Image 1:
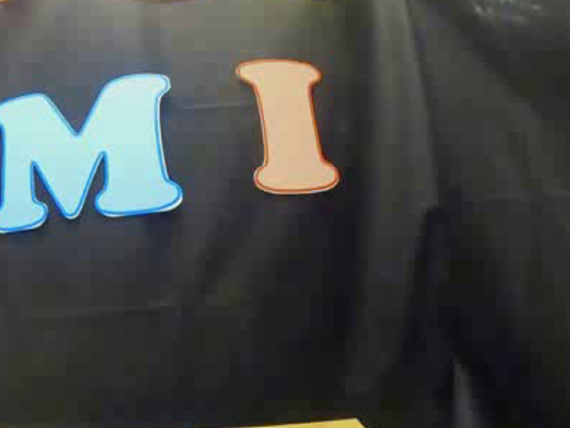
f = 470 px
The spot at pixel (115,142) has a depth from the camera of 31.5 inches.
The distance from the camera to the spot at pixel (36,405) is 26.4 inches.
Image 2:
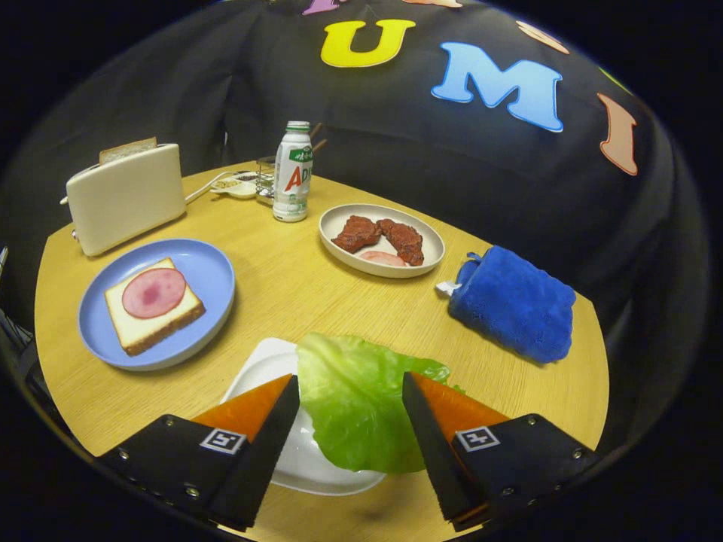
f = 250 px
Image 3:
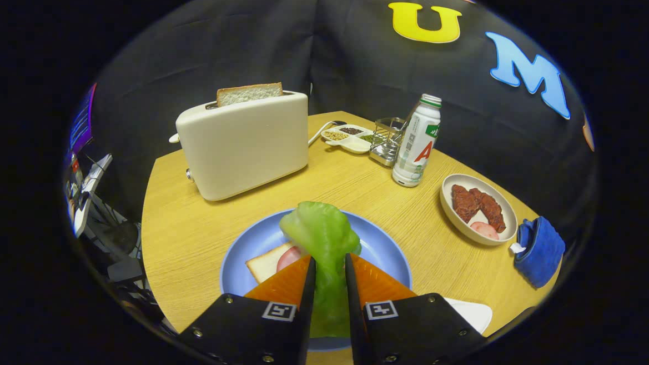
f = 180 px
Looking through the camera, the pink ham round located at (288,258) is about 6.8 inches away.
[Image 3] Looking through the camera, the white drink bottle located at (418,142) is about 11.2 inches away.
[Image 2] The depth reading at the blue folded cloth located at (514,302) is 9.8 inches.
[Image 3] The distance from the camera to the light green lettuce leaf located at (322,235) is 5.8 inches.
